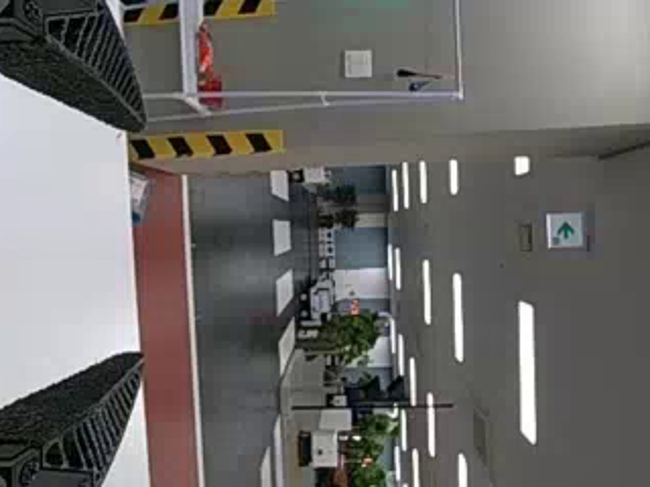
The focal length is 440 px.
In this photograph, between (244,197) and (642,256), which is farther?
(244,197)

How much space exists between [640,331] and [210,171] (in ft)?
8.674

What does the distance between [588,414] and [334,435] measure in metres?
5.341

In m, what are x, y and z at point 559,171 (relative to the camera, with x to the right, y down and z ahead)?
(1.747, -0.537, 3.281)

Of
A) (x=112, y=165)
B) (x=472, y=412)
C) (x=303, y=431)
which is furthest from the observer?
(x=303, y=431)

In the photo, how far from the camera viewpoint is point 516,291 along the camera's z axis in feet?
13.808

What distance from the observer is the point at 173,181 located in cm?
284.5

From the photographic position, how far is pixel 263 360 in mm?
5422

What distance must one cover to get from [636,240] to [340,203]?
8638 mm

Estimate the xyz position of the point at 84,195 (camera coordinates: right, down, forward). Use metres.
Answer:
(-0.245, -0.049, 0.442)

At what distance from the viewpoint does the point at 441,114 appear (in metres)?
1.987

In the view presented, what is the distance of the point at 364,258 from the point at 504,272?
656.4cm

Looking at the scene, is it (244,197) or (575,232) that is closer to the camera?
(575,232)

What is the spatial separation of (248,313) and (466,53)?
141.68 inches

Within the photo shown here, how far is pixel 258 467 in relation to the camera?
4859mm

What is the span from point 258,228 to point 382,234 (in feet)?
18.786

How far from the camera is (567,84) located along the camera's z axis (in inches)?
76.75

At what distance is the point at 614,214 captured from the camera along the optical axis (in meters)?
2.637

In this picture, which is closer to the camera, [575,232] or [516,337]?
[575,232]

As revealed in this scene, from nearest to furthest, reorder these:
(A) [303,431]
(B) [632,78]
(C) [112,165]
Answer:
(C) [112,165]
(B) [632,78]
(A) [303,431]

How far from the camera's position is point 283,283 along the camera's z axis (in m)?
7.326

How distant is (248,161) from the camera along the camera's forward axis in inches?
96.32

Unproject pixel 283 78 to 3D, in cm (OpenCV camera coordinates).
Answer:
(-19.3, -76.6, 202.7)
